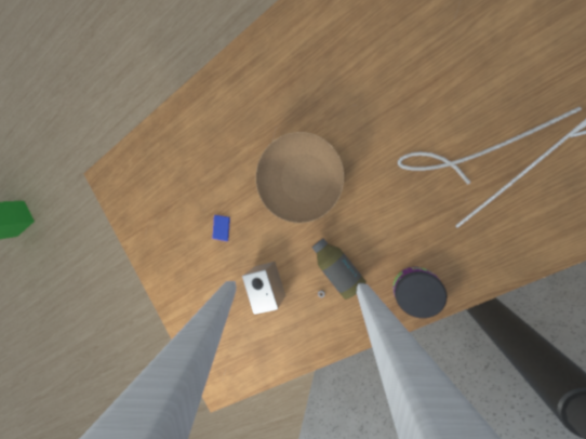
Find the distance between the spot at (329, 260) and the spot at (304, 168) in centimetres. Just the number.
18.5
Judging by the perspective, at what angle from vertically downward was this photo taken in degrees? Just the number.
17
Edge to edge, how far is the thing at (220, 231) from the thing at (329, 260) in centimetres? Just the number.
19.5
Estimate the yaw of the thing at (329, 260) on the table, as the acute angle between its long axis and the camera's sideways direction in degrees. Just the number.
50
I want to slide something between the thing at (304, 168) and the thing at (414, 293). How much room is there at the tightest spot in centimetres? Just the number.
17.6
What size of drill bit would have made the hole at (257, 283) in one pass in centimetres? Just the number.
2.6
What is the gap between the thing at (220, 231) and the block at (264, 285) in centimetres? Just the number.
8.1
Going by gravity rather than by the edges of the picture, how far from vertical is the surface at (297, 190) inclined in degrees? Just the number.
90
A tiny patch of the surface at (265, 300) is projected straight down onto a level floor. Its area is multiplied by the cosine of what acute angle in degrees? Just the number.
1
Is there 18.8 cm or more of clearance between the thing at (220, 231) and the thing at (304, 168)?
Nope.
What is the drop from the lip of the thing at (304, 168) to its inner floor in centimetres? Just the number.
5.8
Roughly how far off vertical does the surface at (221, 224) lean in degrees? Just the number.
90
